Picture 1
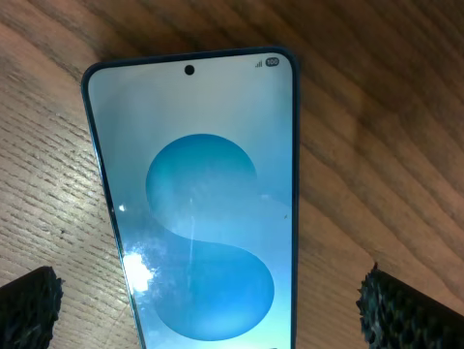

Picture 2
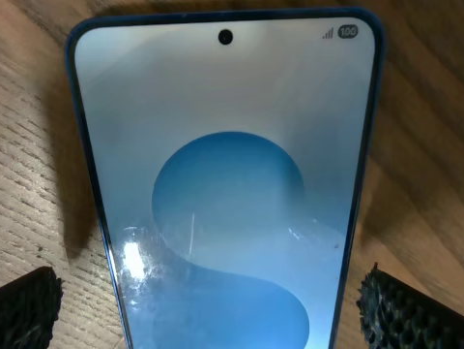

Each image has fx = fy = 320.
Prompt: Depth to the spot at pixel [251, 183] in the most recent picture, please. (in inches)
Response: approximately 3.6 in

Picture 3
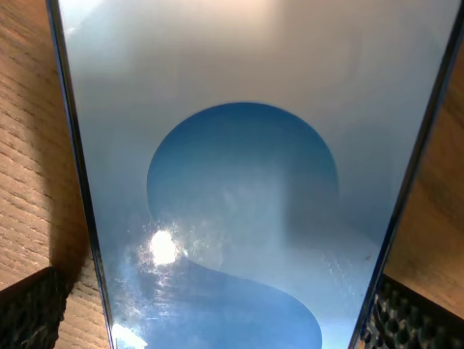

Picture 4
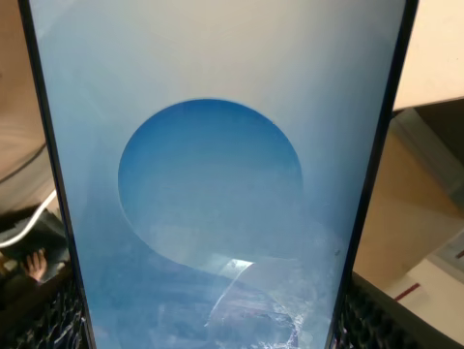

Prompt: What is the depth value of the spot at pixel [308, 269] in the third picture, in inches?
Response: approximately 3.3 in

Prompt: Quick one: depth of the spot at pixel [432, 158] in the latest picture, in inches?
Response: approximately 35.6 in

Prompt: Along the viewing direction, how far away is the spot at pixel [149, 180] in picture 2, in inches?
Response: approximately 3.4 in

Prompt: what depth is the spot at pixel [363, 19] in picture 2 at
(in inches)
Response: approximately 3.0 in

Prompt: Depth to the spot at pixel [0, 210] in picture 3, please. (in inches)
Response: approximately 3.3 in

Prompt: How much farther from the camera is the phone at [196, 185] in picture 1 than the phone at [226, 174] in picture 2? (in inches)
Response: 1.4 in

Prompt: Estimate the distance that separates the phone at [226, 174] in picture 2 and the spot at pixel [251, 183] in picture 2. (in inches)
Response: approximately 0.3 in

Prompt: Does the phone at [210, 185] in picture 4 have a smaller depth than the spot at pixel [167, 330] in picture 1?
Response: yes

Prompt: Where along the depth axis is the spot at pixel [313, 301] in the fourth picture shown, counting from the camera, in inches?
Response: approximately 3.5 in

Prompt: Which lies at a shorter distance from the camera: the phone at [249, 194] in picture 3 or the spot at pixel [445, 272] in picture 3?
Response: the phone at [249, 194] in picture 3

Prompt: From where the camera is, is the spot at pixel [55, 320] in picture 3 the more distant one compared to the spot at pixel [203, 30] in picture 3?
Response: yes

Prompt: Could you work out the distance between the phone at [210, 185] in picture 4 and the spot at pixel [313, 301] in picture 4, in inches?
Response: approximately 1.7 in

